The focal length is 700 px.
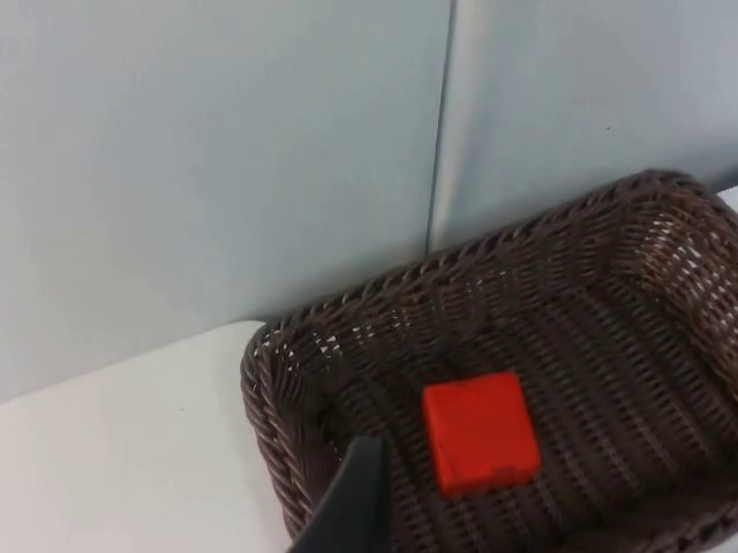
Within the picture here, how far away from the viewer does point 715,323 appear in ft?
1.336

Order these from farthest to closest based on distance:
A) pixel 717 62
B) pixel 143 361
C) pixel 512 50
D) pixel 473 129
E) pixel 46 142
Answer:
pixel 143 361 > pixel 717 62 > pixel 473 129 > pixel 512 50 > pixel 46 142

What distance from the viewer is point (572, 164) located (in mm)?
434

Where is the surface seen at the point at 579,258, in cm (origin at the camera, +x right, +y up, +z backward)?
(12.2, 1.8, -42.1)

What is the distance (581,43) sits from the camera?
1.103 feet

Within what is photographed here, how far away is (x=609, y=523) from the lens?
37.1cm

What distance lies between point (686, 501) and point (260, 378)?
0.738 feet

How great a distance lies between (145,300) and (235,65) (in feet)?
0.535

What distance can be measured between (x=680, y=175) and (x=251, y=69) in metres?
0.262

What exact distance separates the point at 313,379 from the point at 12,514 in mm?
188

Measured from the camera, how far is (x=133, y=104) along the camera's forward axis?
27.2cm

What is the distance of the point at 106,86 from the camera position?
0.856 ft

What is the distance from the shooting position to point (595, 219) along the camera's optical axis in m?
0.403

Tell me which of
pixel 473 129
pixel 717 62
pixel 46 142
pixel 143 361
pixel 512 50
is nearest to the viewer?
pixel 46 142

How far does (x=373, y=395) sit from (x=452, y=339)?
5.9 cm

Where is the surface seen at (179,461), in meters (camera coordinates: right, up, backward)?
(-0.114, -0.101, -0.417)

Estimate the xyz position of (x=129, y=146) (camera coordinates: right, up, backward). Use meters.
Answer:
(-0.098, 0.057, -0.287)

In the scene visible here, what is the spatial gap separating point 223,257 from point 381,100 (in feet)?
0.406

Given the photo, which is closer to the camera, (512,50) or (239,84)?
(239,84)

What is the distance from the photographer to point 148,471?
415mm

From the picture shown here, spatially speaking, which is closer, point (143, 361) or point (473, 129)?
point (473, 129)

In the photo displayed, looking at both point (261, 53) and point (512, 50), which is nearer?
point (261, 53)

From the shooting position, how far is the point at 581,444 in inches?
15.62
